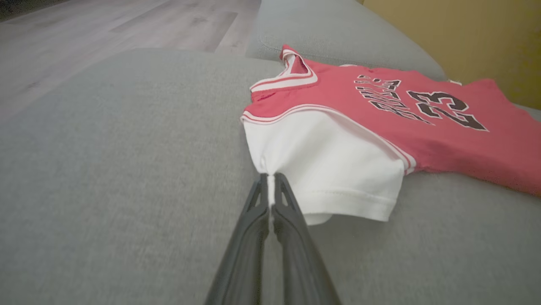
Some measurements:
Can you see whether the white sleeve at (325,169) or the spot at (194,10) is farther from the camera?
spot at (194,10)
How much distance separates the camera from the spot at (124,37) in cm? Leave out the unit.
125
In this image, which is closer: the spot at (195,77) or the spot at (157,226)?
spot at (157,226)
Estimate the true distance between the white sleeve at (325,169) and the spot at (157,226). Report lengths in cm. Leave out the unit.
12
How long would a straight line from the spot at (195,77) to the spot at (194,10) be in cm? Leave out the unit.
210
